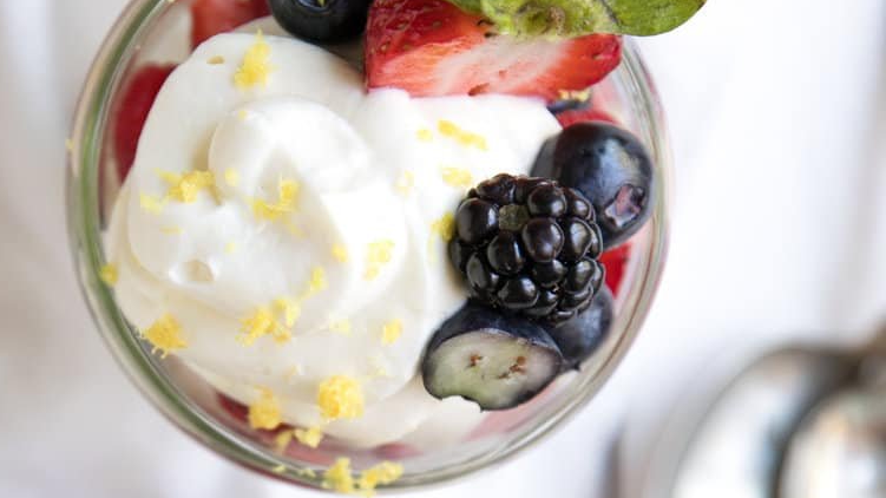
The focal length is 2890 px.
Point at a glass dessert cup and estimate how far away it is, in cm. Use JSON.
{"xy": [197, 392], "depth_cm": 39.2}
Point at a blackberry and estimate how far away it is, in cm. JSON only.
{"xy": [529, 248], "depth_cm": 34.8}
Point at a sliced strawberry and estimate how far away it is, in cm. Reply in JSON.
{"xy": [522, 0], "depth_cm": 34.8}
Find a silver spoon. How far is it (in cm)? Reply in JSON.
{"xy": [743, 467], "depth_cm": 48.1}
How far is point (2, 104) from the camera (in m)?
0.456
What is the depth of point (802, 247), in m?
0.485
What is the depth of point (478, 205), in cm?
35.3
